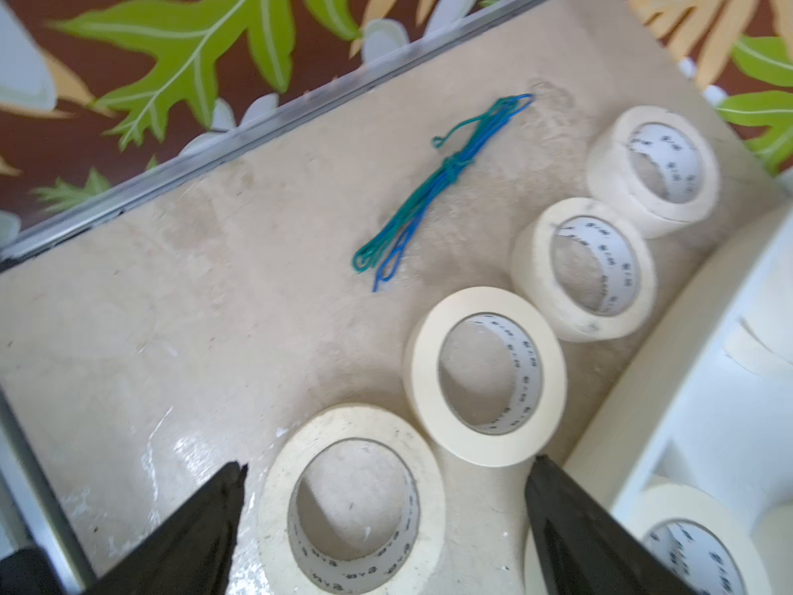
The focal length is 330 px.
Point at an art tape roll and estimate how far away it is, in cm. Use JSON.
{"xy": [395, 568], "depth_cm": 20.3}
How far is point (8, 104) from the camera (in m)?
0.20
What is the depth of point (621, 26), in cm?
40.2
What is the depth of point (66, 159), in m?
0.25
